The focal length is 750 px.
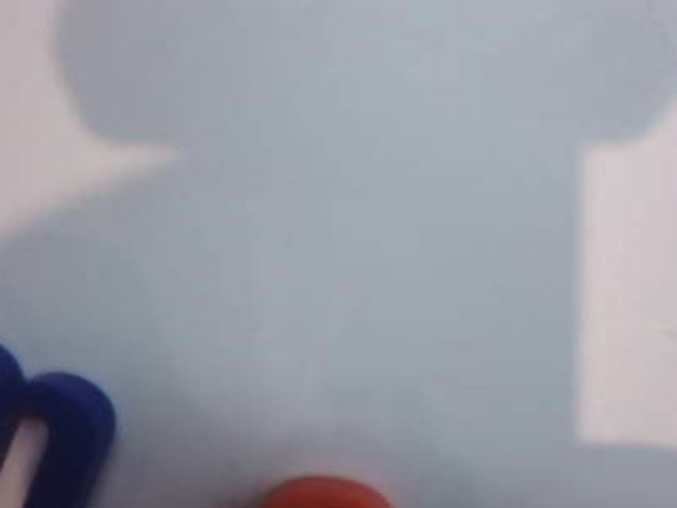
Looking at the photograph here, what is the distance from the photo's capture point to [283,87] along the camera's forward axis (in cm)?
9.7

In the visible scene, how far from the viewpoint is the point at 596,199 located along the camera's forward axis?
9.4 centimetres

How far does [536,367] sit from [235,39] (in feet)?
0.187

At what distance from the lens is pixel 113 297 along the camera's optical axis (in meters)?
0.101

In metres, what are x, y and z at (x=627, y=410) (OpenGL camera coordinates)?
(0.037, -0.020, -0.095)

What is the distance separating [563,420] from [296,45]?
0.059 metres

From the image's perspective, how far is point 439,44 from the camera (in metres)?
0.095

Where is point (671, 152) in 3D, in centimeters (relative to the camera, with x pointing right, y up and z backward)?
(4.2, 1.3, -9.3)

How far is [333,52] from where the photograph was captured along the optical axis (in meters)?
0.096

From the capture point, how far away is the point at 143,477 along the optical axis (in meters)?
0.103

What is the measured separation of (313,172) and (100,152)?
0.090 ft

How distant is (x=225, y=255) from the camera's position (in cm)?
9.9

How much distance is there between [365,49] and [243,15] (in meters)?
0.016

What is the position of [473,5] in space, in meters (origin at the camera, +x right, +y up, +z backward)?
(0.017, 0.031, -0.094)

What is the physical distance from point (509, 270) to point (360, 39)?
0.115ft

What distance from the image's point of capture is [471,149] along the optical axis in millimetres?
95

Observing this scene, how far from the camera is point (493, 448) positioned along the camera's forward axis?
9.8cm

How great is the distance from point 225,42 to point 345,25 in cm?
1.5
